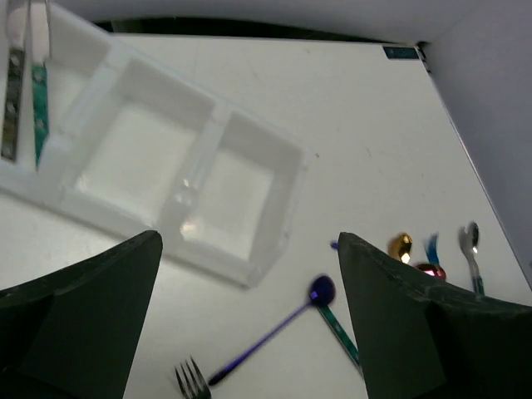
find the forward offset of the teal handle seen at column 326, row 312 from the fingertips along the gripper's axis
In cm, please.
8.0 centimetres.
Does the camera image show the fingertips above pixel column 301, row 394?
Yes.
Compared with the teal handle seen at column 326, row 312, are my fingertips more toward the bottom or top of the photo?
Top.
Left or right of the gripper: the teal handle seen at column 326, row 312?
Right.
